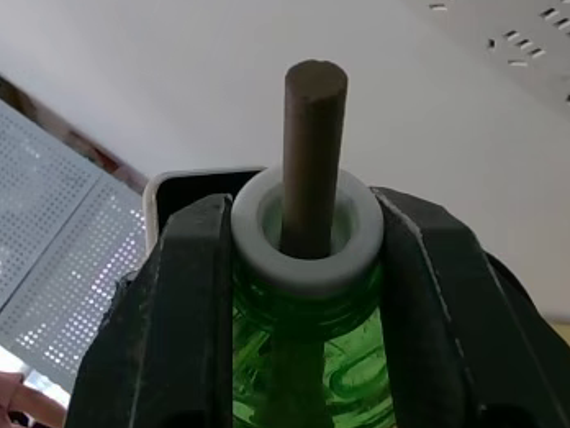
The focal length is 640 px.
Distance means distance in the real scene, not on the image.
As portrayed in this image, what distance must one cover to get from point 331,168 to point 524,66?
201mm

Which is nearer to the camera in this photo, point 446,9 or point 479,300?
point 479,300

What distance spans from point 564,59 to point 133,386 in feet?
0.74

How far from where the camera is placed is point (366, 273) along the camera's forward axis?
0.285 ft

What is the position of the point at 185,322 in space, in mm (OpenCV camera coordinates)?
(-10, 11, 68)

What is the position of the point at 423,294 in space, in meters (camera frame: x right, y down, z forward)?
(0.016, 0.009, 0.075)

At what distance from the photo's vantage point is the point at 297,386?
0.318ft

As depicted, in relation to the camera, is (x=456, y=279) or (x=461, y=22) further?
(x=461, y=22)

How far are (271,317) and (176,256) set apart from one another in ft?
0.06

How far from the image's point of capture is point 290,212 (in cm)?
8.6

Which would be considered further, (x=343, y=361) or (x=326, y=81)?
(x=343, y=361)

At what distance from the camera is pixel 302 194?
83mm

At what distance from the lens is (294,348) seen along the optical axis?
9.3 centimetres

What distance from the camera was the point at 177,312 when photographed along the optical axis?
69 mm

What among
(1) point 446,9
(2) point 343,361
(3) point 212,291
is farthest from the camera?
(1) point 446,9

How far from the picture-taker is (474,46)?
257mm

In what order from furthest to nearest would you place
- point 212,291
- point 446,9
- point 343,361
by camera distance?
point 446,9 > point 343,361 > point 212,291

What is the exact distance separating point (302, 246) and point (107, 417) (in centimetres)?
3.6

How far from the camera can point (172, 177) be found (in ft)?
0.63

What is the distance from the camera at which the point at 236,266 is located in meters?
0.09

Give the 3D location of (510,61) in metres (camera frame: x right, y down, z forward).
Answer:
(0.090, -0.061, 0.256)
